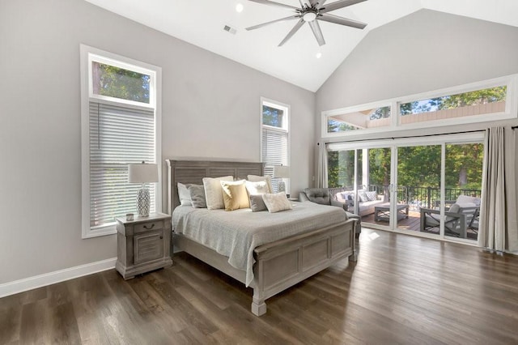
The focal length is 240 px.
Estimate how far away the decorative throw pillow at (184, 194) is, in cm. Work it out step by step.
Edges: (181, 183), (186, 205)
Physical span ≈ 37.4 cm
Span in the image = √((186 − 181)² + (205 − 183)²) = 23 px
Depth = focal length × physical span ÷ span in the image = 240 × 37.4 ÷ 23 = 390.3 cm
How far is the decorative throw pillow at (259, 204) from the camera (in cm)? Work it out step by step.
Edges: (250, 207), (267, 207)
Physical span ≈ 23.4 cm
Span in the image = 267 − 250 = 17 px
Depth = focal length × physical span ÷ span in the image = 240 × 23.4 ÷ 17 = 330.4 cm
